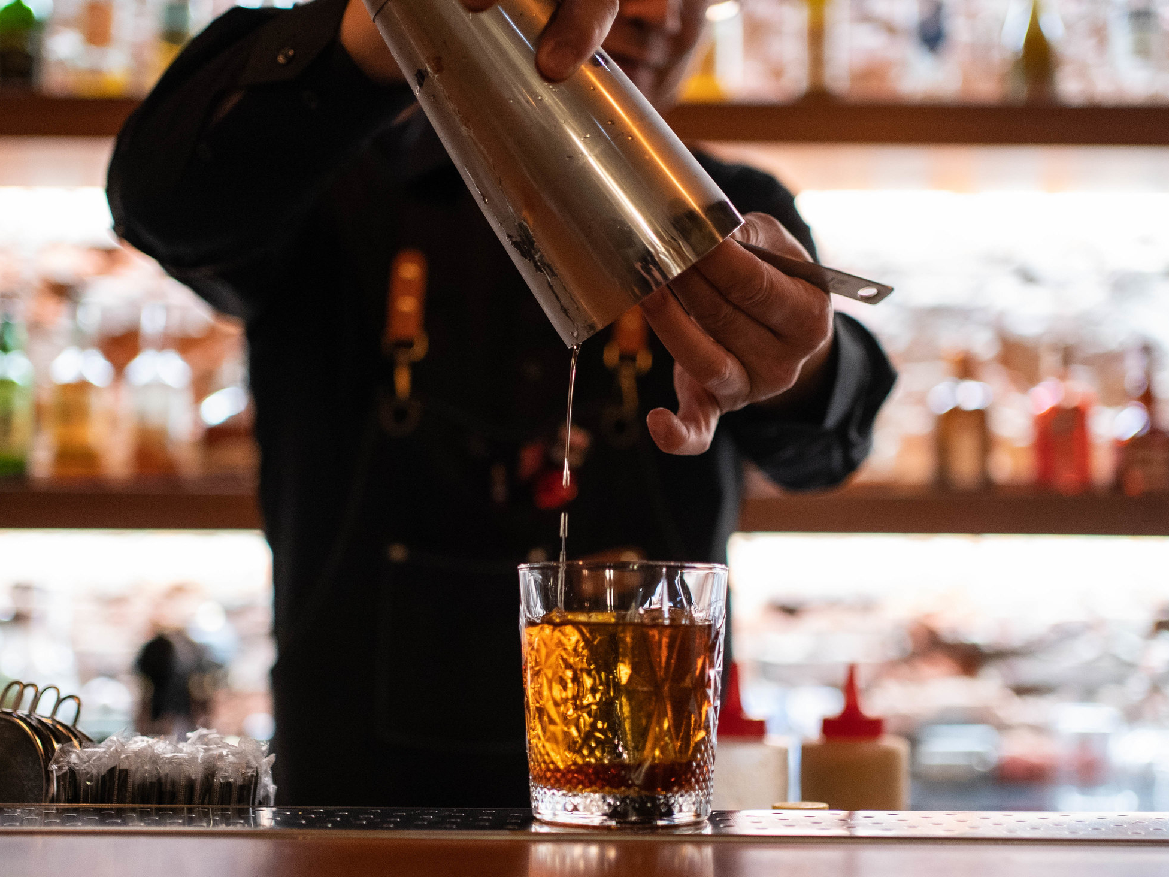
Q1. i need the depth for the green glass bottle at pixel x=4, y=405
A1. 7.7ft

